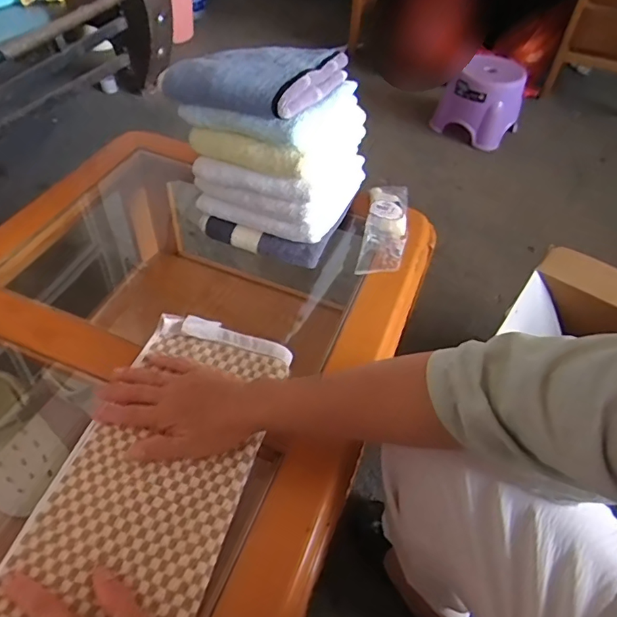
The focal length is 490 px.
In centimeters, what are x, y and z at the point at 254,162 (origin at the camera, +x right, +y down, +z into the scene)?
(-6.4, -17.3, 57.9)

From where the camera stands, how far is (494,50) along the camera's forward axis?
1751 millimetres

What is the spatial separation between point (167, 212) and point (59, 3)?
79.6 centimetres

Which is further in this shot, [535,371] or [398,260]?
[398,260]

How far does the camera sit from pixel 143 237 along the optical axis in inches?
42.20

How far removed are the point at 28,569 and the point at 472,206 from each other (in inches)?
55.82

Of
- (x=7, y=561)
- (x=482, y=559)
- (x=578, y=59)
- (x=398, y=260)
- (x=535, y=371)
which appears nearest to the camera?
(x=535, y=371)

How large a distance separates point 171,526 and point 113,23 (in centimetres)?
161.7

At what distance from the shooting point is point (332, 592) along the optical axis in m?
0.741

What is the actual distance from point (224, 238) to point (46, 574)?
425mm

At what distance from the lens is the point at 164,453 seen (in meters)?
0.463

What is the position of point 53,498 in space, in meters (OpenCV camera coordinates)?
(-0.225, 0.168, 0.437)

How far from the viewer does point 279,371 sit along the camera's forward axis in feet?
1.749

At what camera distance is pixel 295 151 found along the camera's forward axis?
1.814 feet

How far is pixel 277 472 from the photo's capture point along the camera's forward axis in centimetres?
49.2

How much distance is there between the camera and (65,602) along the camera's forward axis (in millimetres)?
386

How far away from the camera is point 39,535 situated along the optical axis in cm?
41.5

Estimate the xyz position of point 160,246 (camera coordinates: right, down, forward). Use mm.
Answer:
(-329, -137, 1087)

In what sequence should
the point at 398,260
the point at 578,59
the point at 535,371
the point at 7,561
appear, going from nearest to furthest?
the point at 535,371 < the point at 7,561 < the point at 398,260 < the point at 578,59

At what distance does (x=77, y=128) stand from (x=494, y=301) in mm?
1390

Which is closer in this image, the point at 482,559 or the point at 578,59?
the point at 482,559

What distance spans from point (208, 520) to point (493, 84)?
152.1 cm

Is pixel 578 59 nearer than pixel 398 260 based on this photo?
No
